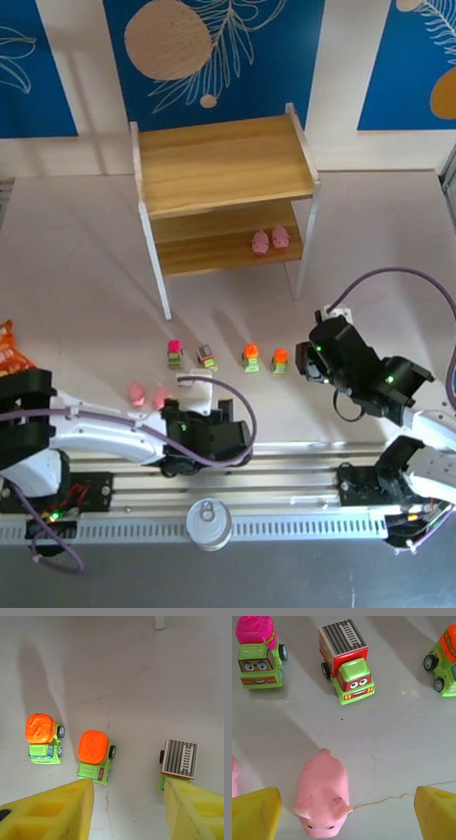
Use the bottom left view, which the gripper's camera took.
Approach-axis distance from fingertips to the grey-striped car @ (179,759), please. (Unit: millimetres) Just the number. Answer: 61
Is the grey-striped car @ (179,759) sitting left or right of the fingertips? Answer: right
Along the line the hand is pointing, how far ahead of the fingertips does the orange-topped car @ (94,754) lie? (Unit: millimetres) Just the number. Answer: 75
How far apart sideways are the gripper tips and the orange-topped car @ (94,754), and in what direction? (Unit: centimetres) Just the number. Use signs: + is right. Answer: -3.0
